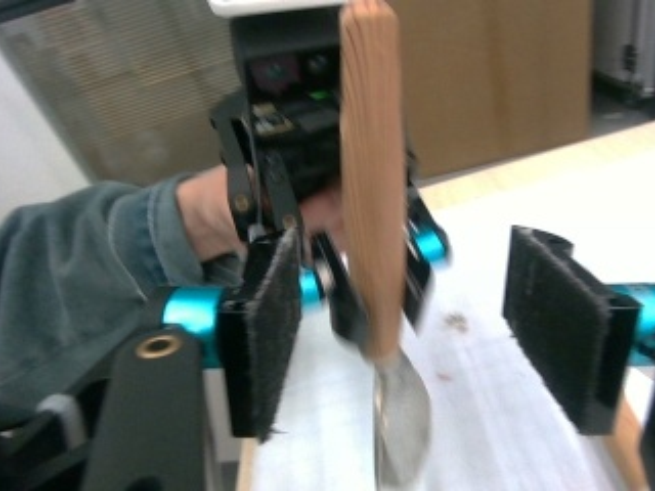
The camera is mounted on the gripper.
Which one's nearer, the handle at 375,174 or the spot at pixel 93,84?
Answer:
The handle at 375,174.
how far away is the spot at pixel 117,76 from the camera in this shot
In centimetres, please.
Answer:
228.1 cm.
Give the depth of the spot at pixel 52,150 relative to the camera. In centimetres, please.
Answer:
241.8 cm.
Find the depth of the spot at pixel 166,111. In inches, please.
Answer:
94.1 in.
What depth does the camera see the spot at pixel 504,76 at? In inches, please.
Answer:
67.6 in.
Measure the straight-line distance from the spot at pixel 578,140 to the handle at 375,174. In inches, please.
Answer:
82.1 in.
